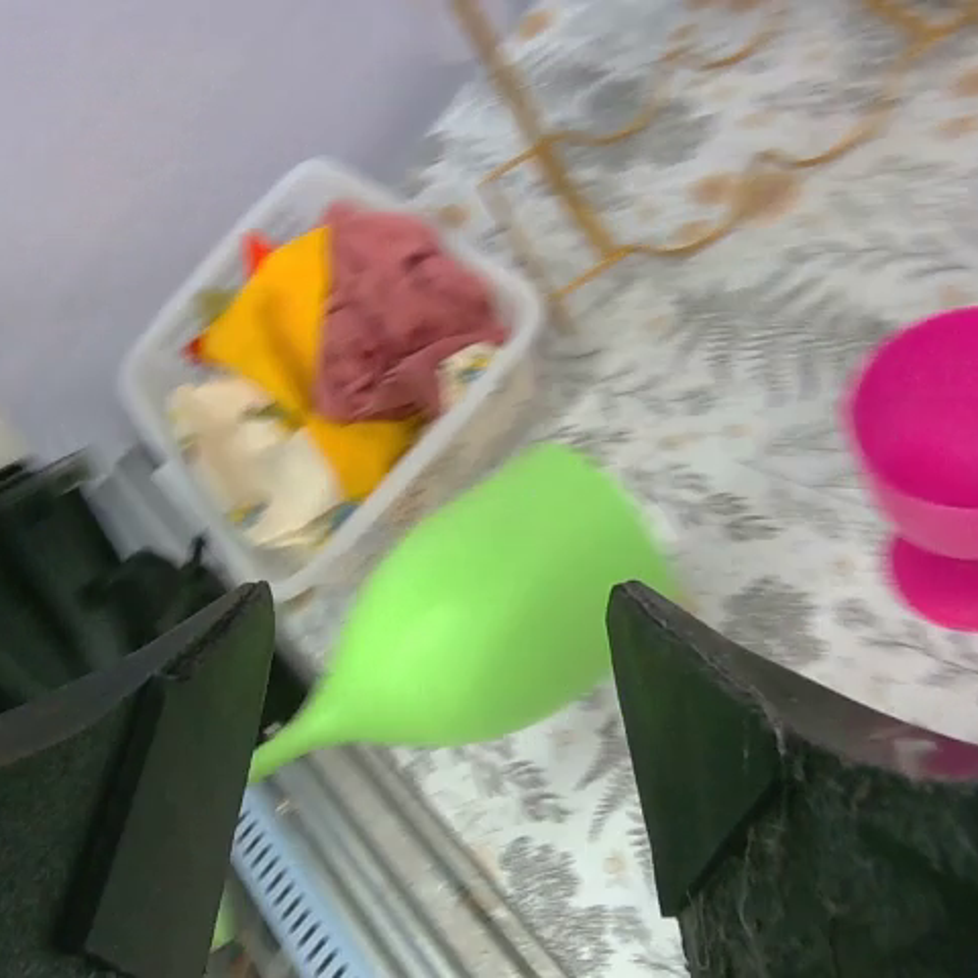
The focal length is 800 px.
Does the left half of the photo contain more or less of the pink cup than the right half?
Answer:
less
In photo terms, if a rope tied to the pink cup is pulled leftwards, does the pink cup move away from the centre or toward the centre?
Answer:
toward the centre
